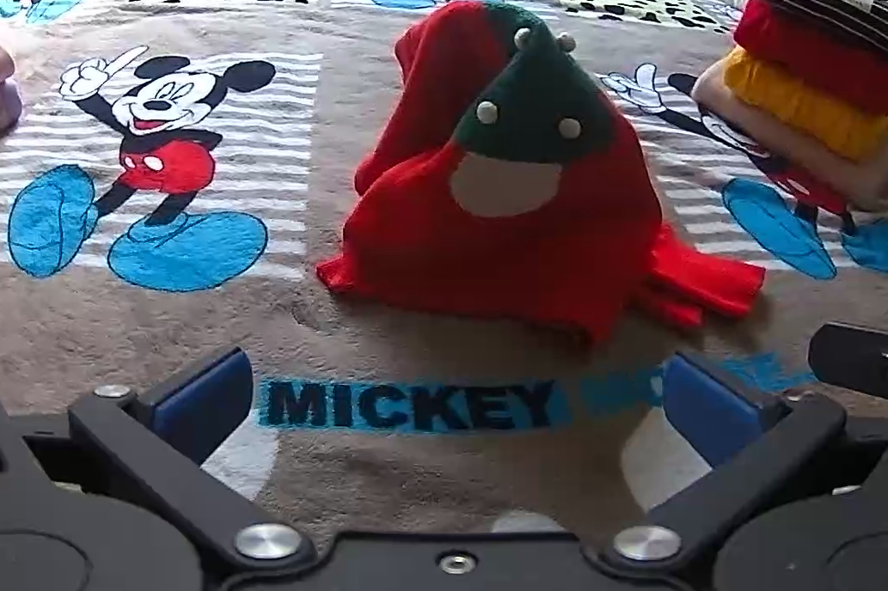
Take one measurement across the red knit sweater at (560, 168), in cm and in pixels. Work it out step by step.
Actual size ≈ 15.9 cm
Endpoints: (529, 325), (581, 67)
Apparent size = √((581 − 529)² + (325 − 67)²) = 263 px
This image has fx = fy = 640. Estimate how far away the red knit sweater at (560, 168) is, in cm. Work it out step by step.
Depth = focal length × actual size / apparent size = 640 × 15.9 / 263 = 38.7 cm
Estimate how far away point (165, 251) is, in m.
0.405
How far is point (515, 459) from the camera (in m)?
0.323
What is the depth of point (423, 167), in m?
0.378
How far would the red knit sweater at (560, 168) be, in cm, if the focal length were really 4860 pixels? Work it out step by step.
Depth = focal length × actual size / apparent size = 4860 × 15.9 / 263 = 293.8 cm
